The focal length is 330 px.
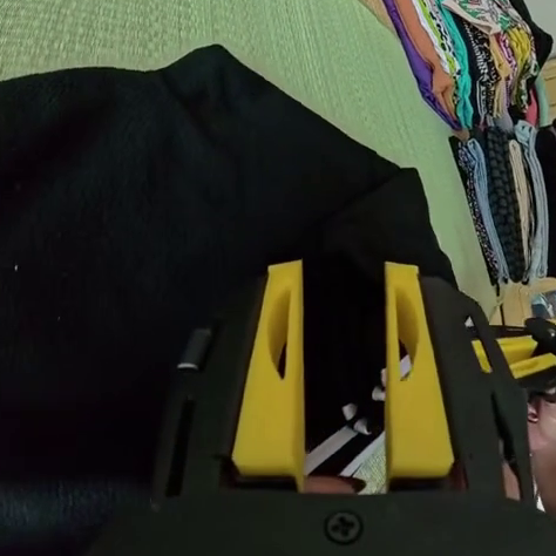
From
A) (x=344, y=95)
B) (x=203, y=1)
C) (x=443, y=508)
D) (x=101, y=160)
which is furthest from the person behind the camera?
(x=344, y=95)

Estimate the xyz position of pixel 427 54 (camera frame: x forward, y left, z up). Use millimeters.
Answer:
(700, -369, 601)

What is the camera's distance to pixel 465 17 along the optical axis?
0.617 metres

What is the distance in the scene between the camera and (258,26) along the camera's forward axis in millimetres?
312

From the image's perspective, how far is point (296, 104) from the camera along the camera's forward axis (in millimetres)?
287

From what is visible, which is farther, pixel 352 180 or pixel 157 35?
pixel 352 180

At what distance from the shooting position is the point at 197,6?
0.249 metres

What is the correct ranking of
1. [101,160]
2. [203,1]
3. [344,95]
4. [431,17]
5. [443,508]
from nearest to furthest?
1. [443,508]
2. [101,160]
3. [203,1]
4. [344,95]
5. [431,17]

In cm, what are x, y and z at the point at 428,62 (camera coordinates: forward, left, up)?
(70.8, -37.4, 58.0)

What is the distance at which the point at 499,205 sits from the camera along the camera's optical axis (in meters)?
0.797

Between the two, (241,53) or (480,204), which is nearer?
(241,53)

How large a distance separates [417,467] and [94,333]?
0.161 meters

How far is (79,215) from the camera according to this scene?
0.159 m

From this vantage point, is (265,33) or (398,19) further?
(398,19)

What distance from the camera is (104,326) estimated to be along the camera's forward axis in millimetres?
165

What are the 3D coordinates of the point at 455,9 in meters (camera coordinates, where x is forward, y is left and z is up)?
(0.626, -0.435, 0.731)

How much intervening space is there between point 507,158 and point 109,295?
100.6 centimetres

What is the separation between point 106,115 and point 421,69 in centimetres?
86.5

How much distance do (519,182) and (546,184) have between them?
0.277 ft

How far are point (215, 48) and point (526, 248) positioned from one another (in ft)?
3.151

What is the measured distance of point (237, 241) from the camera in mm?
235

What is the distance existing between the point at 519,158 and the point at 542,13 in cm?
106.2

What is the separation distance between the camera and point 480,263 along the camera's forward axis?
0.834 metres
